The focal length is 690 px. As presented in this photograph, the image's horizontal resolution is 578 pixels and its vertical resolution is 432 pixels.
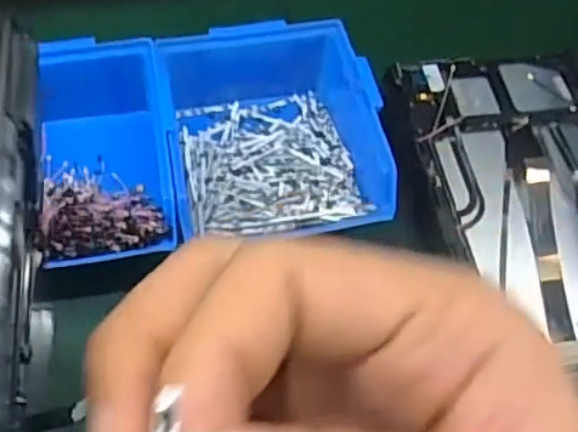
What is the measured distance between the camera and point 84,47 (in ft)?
1.337

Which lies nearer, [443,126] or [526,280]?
[526,280]

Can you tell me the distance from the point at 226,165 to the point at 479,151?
16.0cm

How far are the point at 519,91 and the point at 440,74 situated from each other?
53mm

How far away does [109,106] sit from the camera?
0.423 metres

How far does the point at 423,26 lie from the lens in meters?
0.651

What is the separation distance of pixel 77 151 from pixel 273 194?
127mm

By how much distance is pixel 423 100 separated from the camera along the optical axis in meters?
0.461

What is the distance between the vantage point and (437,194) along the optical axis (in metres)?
0.426

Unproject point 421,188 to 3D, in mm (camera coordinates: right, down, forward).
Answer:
(80, -17, 428)

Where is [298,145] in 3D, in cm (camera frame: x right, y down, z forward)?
(0.6, -4.6, 45.1)

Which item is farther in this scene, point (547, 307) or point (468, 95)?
point (468, 95)

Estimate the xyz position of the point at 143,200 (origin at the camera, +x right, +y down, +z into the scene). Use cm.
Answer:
(-8.1, -0.8, 38.2)

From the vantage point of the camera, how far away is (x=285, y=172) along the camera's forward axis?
436 millimetres

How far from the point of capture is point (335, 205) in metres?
0.415

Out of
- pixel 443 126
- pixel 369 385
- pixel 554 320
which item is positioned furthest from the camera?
pixel 443 126

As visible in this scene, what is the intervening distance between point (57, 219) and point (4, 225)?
0.252 metres

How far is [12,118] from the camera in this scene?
0.122 m

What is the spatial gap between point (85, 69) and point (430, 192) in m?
0.221

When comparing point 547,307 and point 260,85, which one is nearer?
point 547,307

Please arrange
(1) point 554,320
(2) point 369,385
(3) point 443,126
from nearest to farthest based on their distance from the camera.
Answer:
1. (2) point 369,385
2. (1) point 554,320
3. (3) point 443,126

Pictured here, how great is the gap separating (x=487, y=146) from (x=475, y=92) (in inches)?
1.62

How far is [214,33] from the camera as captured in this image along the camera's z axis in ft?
1.411
